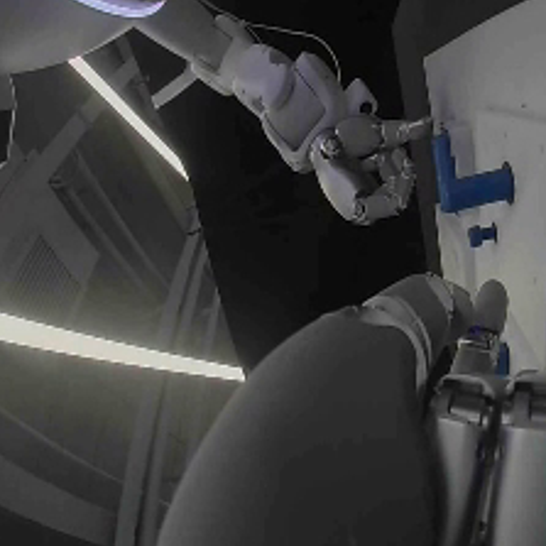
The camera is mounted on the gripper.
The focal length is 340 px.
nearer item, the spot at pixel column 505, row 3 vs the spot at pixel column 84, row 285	The spot at pixel column 505, row 3
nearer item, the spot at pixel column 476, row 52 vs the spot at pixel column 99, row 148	The spot at pixel column 476, row 52
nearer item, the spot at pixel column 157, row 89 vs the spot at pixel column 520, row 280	The spot at pixel column 520, row 280
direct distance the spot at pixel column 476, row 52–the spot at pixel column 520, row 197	99 mm
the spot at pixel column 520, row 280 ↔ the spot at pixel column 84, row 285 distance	3530 mm
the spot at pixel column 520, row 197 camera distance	138 mm
